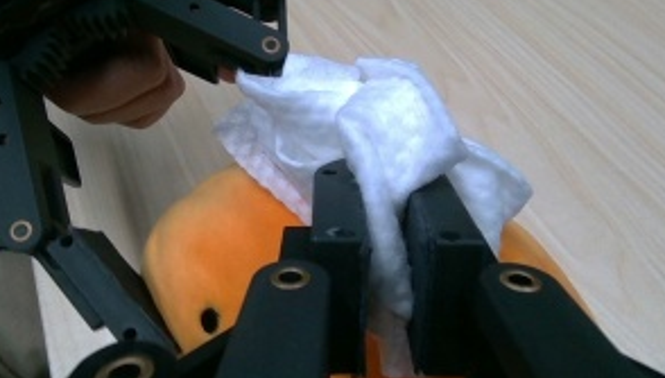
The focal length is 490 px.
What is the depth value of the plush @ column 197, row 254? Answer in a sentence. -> The z-distance from the camera to the plush @ column 197, row 254 is 11.1 centimeters.
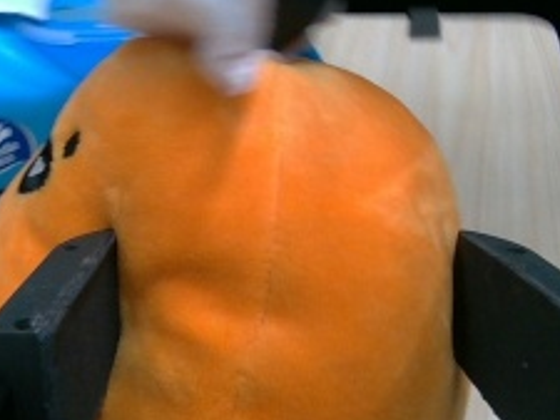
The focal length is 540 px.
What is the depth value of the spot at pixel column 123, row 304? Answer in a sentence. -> The z-distance from the camera to the spot at pixel column 123, row 304 is 8.4 centimeters.
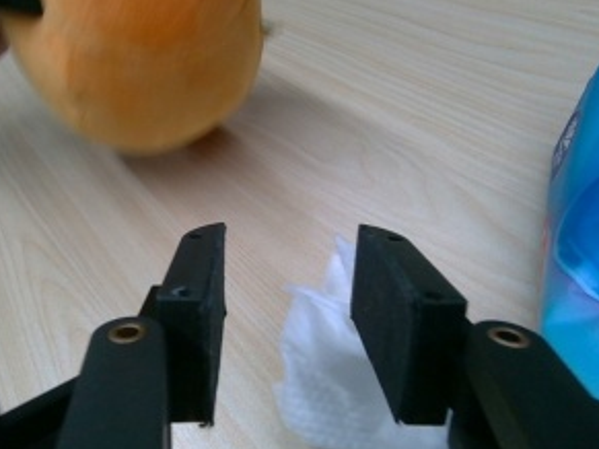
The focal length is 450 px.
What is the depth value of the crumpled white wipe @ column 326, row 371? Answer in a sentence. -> The z-distance from the camera to the crumpled white wipe @ column 326, row 371 is 17.4 centimeters.
